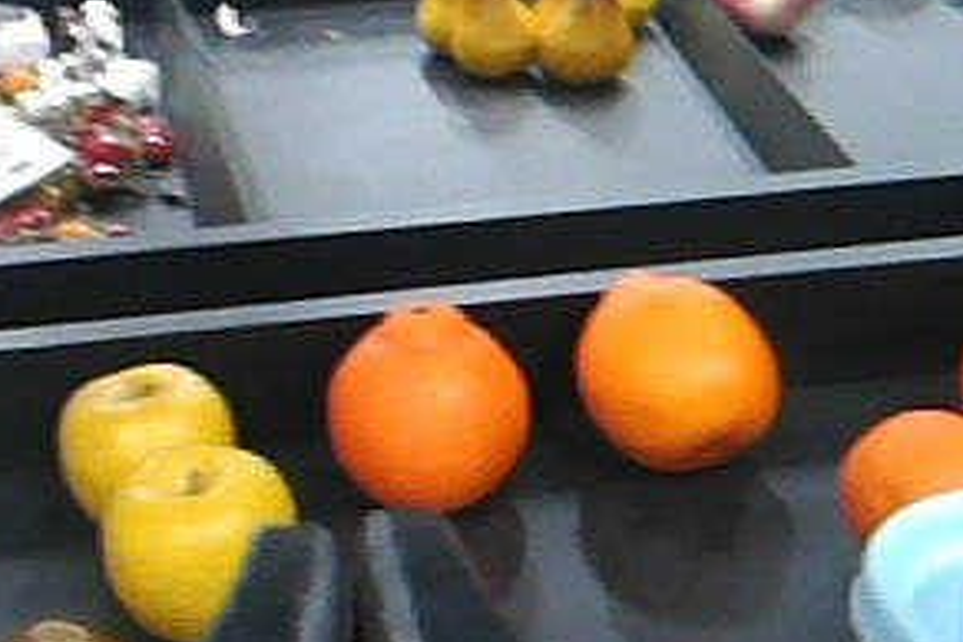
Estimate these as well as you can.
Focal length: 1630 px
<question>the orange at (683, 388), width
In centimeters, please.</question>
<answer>8.6 cm</answer>
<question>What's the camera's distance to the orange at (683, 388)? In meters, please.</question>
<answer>0.742 m</answer>
